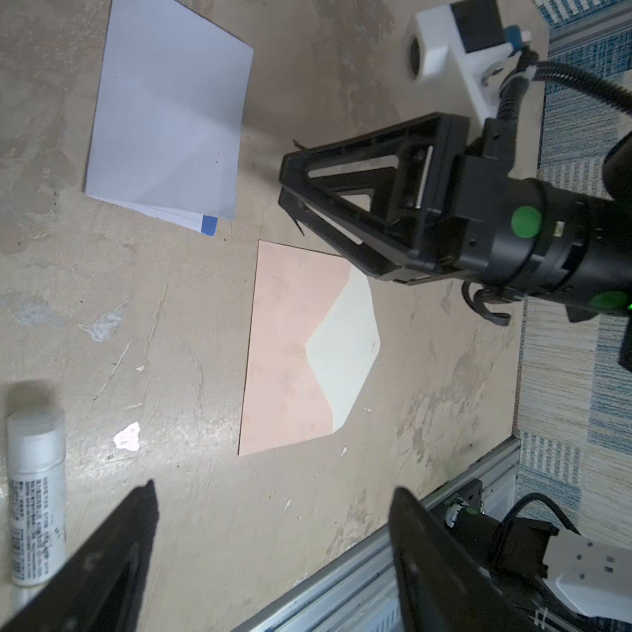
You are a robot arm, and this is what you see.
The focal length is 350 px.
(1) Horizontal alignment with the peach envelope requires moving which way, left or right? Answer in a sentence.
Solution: In this image, the peach envelope sits on the gripper's right.
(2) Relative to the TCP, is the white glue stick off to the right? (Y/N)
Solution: N
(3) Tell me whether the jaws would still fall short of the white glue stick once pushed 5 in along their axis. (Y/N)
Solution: N
